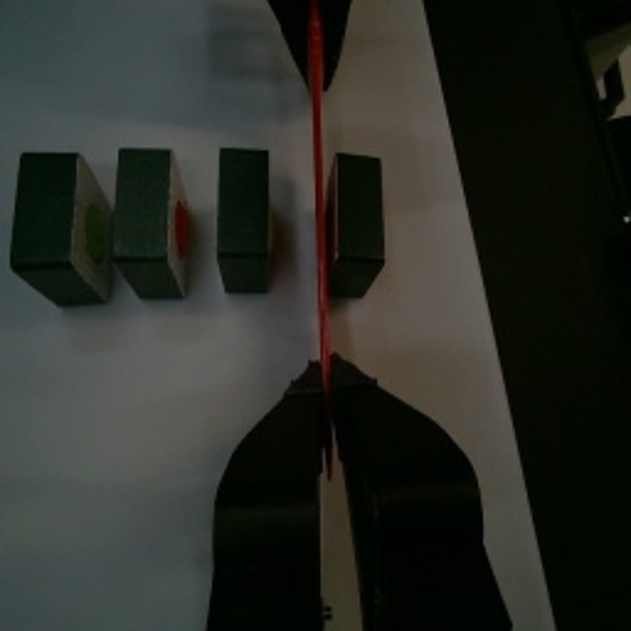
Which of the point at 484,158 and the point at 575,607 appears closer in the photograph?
the point at 575,607

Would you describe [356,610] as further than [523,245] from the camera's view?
No

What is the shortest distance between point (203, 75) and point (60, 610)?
184 mm

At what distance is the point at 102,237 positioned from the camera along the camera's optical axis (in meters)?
0.151

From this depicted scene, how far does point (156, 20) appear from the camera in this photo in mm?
199

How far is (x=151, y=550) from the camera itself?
140 millimetres

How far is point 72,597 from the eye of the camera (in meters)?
0.135

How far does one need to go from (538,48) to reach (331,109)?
0.427 ft

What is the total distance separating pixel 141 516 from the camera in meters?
0.143

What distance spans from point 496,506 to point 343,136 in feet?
0.480

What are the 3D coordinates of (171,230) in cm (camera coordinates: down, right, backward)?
(-2.2, -5.0, -13.1)

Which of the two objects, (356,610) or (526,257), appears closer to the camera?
(356,610)

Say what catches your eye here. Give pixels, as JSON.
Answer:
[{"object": "sushi", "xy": [242, 220]}]

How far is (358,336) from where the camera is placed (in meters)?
0.169

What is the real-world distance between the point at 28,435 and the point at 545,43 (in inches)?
11.88

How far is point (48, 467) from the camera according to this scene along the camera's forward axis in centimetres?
14.5

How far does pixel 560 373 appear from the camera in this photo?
0.174 m

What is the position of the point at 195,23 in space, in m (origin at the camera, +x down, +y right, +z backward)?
(-0.117, -0.064, -0.200)
